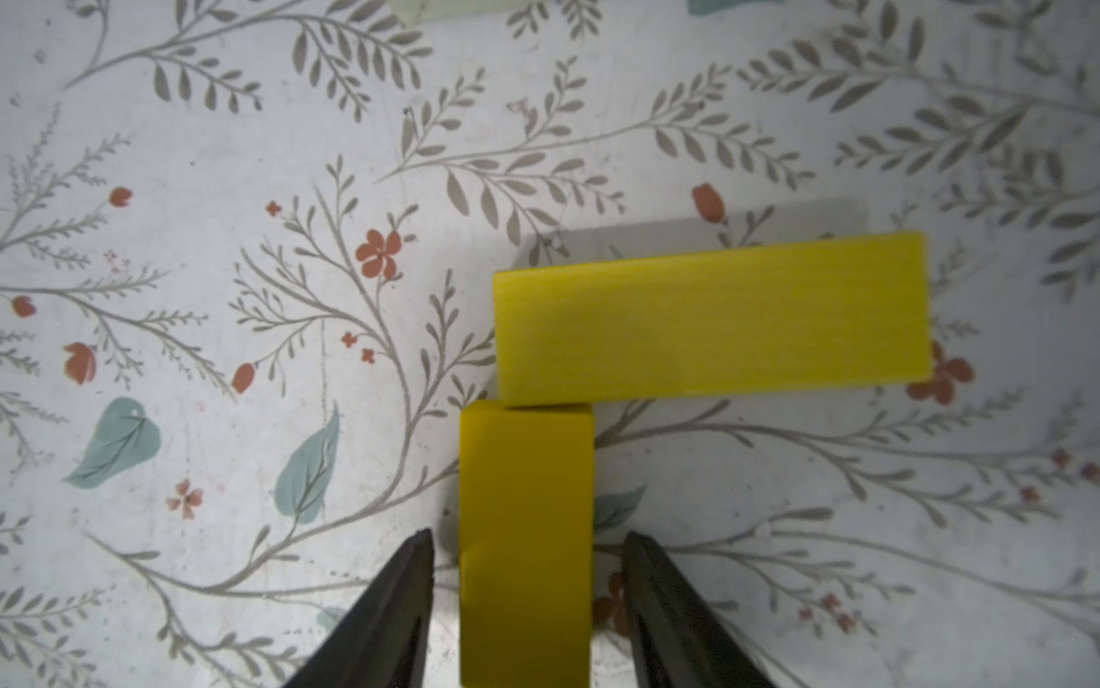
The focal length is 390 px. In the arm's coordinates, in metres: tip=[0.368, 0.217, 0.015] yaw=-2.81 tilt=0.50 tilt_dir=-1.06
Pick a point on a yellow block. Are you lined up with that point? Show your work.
Yellow block: at (526, 477)
Going straight down, the gripper lands at: (535, 557)
Gap right in the image ≈ -0.001 m
Gap up in the image ≈ 0.022 m
Image right, in the arm's axes = (cos(yaw), sin(yaw)) = (cos(-2.81), sin(-2.81)) = (-0.946, -0.326)
Image up, in the arm's axes = (-sin(yaw), cos(yaw)) = (0.326, -0.946)
Move = gap right · image right + gap up · image up = -0.001 · (-0.946, -0.326) + 0.022 · (0.326, -0.946) = (0.008, -0.020) m
New position = tip + move = (0.368, 0.217) + (0.008, -0.020) = (0.376, 0.197) m
Length of the move = √(0.008² + (-0.020)²) = 0.022 m
Lined up (within 0.02 m)? 0.022 ≥ 0.02, so no
